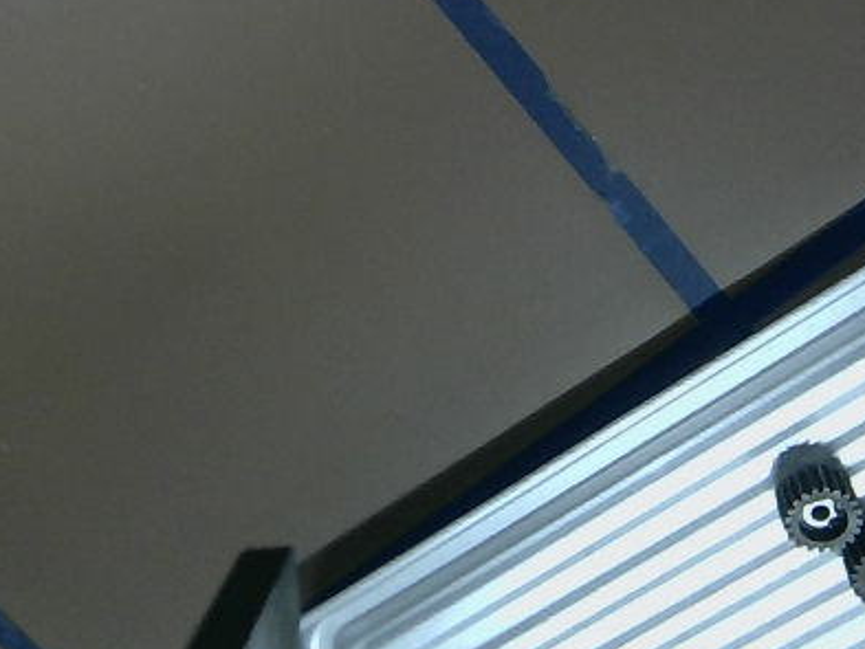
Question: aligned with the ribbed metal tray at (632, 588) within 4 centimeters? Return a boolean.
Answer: false

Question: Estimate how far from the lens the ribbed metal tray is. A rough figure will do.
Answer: roughly 30 centimeters

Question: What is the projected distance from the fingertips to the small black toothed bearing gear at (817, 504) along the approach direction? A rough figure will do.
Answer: roughly 12 centimeters

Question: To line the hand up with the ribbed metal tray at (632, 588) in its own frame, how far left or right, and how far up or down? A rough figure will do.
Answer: 2 centimeters right, 7 centimeters down

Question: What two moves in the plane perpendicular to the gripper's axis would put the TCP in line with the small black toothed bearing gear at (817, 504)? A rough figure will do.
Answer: 7 centimeters right, 4 centimeters down

